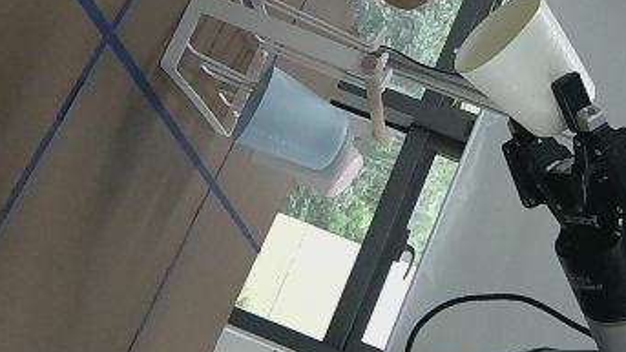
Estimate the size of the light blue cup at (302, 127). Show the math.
True size ≈ 9.0 cm
Opposite edges: (248, 100), (341, 147)
Apparent size = √((341 − 248)² + (147 − 100)²) = 104 px
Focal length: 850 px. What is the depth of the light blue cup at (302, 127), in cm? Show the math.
Depth = focal length × true size / apparent size = 850 × 9.0 / 104 = 73.6 cm
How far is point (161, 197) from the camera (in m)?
0.846
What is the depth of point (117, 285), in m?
0.817
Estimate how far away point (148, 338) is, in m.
0.973
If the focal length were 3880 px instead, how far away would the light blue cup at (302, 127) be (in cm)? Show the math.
Depth = focal length × true size / apparent size = 3880 × 9.0 / 104 = 335.8 cm
